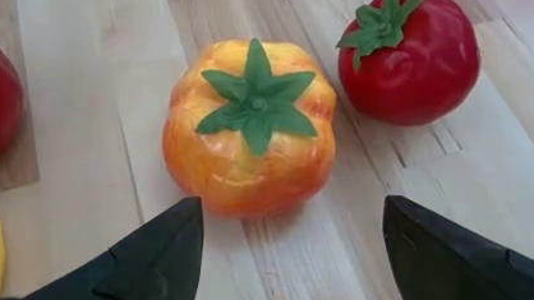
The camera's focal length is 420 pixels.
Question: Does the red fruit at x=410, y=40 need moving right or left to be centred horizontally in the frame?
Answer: left

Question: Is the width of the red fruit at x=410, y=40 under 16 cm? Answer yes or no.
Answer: Yes

